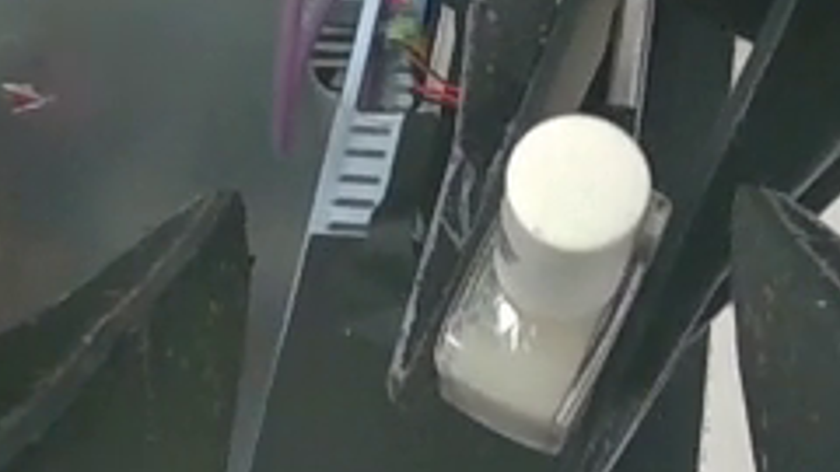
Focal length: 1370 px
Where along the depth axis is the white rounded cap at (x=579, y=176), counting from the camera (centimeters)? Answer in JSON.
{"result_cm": 14.7}
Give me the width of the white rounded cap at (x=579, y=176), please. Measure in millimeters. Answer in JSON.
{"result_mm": 15}
